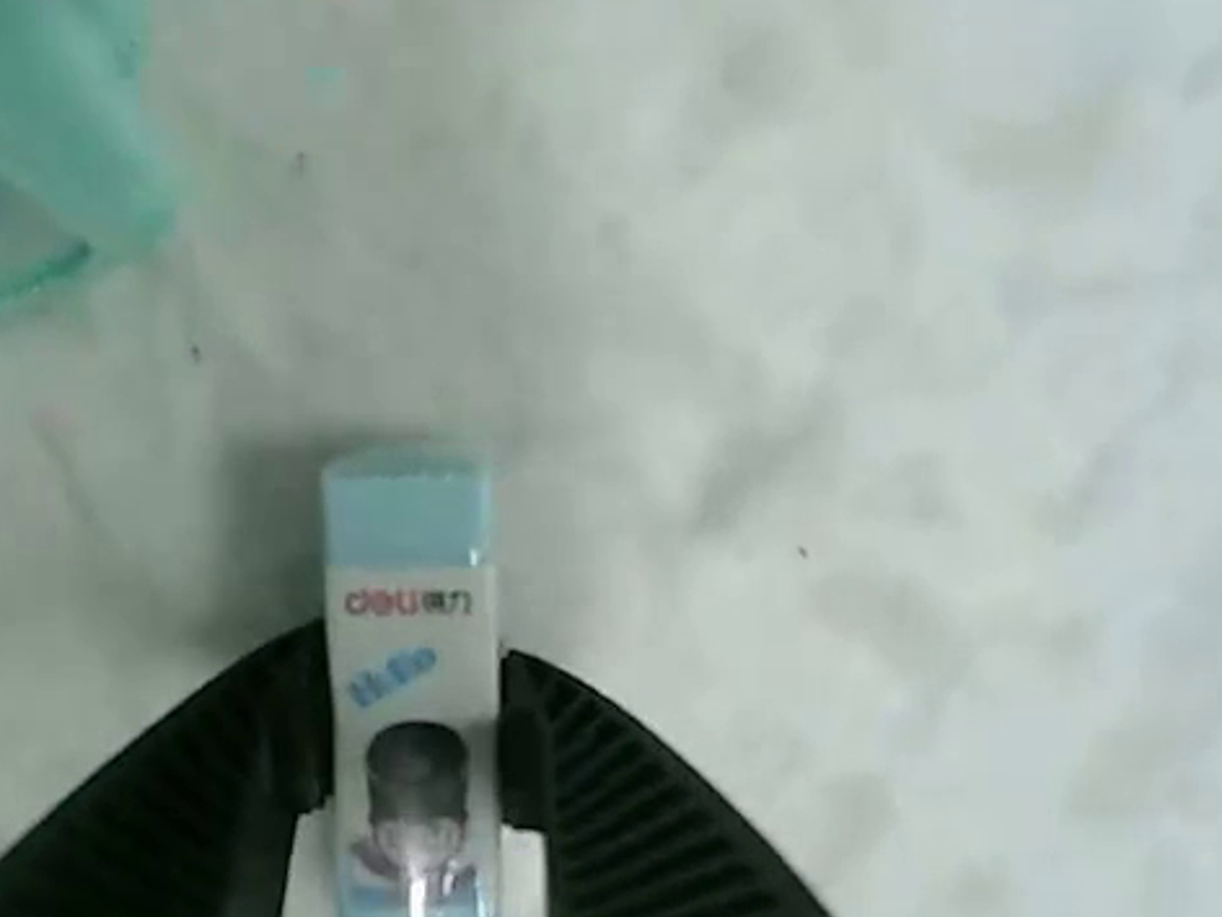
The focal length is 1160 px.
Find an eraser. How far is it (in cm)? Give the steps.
Position in the image: (410, 514)
Endpoints: (336, 760), (496, 756)
Apparent size = √((496 − 336)² + (760 − 756)²) = 160 px
Actual size ≈ 1.8 cm
Depth = focal length × actual size ÷ apparent size = 1160 × 1.8 ÷ 160 = 13.1 cm
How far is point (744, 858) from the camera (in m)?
0.098
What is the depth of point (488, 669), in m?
0.127
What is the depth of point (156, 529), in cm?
15.6
